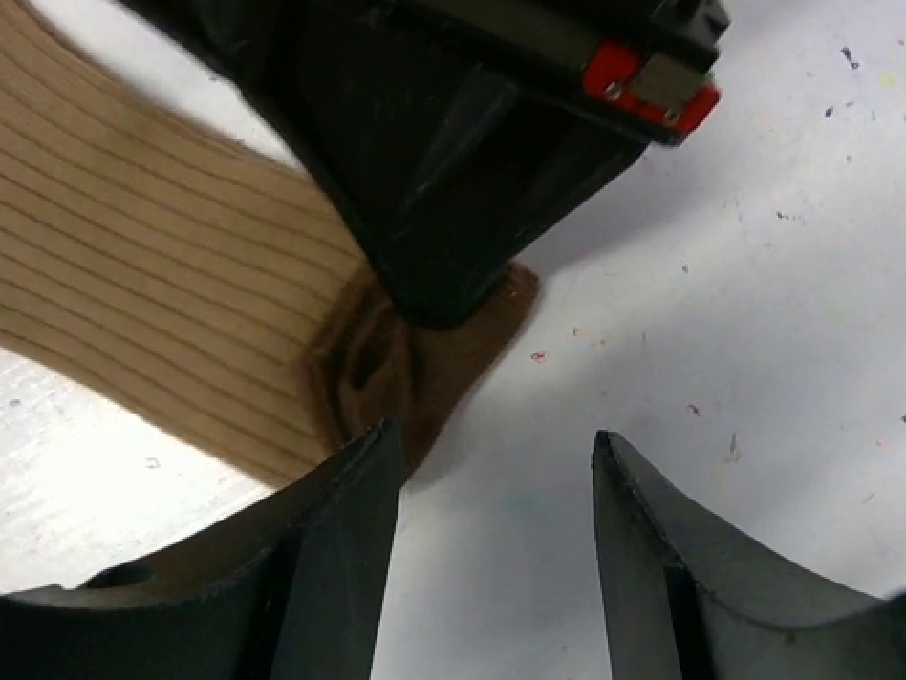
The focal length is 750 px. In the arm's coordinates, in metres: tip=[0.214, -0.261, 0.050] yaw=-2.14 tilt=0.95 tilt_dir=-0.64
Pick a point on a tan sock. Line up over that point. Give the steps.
Tan sock: pixel (100, 237)
Spot straight below the gripper: (486, 438)
Offset right in the image ≈ -0.095 m
Offset up in the image ≈ 0.048 m
Image right, in the arm's axes = (cos(yaw), sin(yaw)) = (cos(-2.14), sin(-2.14)) = (-0.539, -0.842)
Image up, in the arm's axes = (-sin(yaw), cos(yaw)) = (0.842, -0.539)
Move = offset right × image right + offset up × image up = -0.095 × (-0.539, -0.842) + 0.048 × (0.842, -0.539) = (0.092, 0.054) m
New position = tip + move = (0.214, -0.261) + (0.092, 0.054) = (0.306, -0.207) m
Distance to move = √(0.092² + 0.054²) = 0.107 m
Lined up before moving (within 0.02 m)? 0.107 ≥ 0.02, so no
